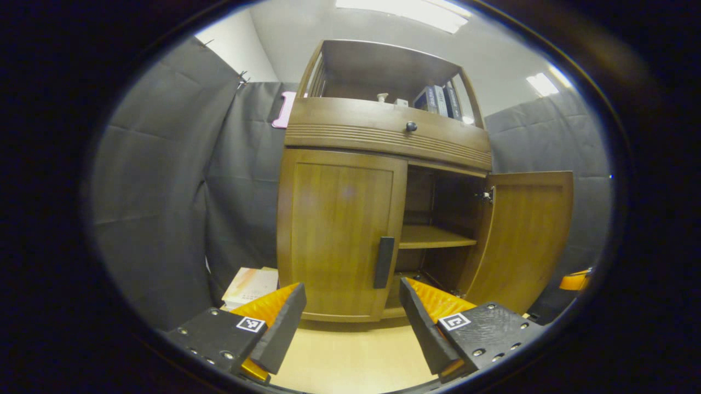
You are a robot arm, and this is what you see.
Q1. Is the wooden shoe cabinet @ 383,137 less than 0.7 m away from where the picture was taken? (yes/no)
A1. Yes.

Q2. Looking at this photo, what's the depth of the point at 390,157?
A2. 0.380 m or so.

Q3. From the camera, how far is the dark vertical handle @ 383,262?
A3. It's about 0.362 m away.

